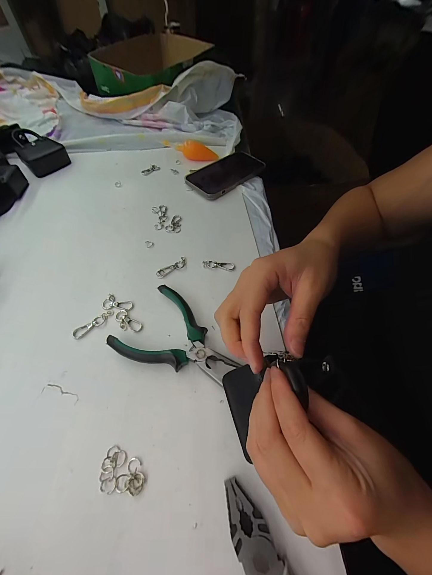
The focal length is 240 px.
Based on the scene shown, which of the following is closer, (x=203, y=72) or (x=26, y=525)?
(x=26, y=525)

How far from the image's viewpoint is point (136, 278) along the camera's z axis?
33.5 cm

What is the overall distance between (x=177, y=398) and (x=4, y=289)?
0.286m

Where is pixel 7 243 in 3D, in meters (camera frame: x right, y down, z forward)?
(-0.324, -0.068, 0.366)

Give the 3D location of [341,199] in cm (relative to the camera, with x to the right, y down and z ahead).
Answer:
(17.9, -12.6, 33.7)

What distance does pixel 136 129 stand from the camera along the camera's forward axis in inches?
22.81

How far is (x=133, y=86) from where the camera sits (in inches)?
23.41

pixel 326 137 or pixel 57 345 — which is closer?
pixel 57 345

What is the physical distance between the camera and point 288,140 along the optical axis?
1.032 meters

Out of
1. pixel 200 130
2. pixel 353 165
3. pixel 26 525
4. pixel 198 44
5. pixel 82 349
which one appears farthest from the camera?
pixel 353 165

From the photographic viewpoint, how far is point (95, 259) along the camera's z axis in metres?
0.346

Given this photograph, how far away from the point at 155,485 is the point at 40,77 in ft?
3.188

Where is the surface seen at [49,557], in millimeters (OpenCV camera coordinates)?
(-130, 210, 183)

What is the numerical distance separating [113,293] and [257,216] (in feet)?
0.861

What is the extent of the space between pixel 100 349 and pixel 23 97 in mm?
742

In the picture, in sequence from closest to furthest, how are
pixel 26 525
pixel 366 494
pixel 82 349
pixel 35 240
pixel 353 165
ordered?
pixel 366 494, pixel 26 525, pixel 82 349, pixel 35 240, pixel 353 165

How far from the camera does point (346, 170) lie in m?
1.242

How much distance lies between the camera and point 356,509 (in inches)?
4.54

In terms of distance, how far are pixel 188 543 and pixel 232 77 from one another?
812 millimetres

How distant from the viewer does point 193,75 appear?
1.797ft

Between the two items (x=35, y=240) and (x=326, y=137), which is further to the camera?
(x=326, y=137)

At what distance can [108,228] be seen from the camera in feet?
1.258

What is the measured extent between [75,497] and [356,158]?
156.9 centimetres
